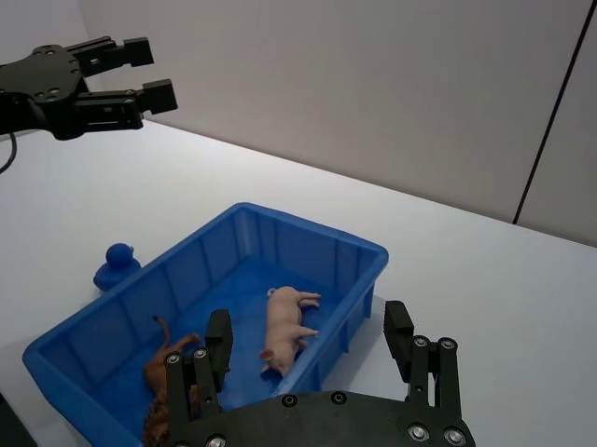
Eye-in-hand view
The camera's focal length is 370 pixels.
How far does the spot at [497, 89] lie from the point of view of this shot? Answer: Roughly 426 mm.
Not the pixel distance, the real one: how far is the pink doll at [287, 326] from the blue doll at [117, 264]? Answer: Approximately 206 mm.
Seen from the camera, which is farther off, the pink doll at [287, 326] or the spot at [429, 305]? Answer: The spot at [429, 305].
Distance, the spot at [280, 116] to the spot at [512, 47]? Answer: Estimated: 358 mm.
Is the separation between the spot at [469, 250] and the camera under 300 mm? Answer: no
